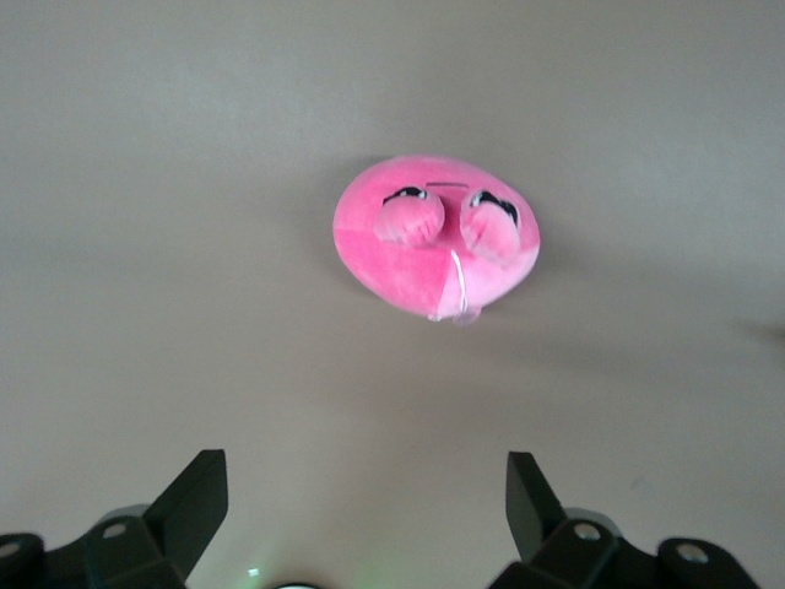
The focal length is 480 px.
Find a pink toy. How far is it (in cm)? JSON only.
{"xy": [434, 233], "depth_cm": 34.7}
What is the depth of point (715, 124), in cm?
47.8
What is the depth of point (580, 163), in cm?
49.3
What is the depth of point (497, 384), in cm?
56.0
